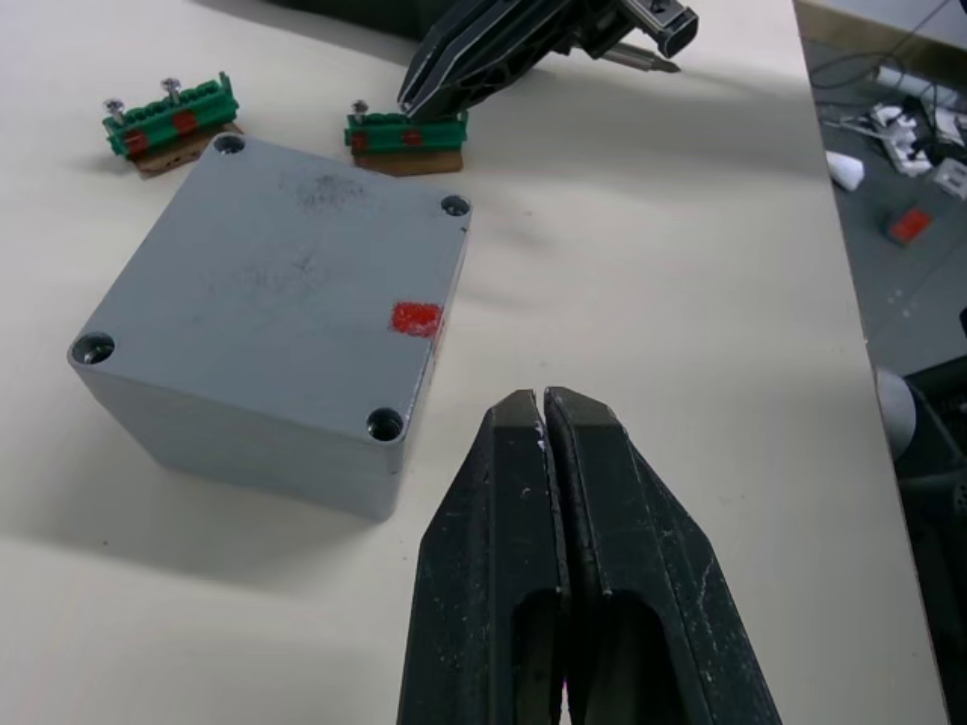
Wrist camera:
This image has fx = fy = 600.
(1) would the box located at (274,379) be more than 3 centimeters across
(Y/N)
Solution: Y
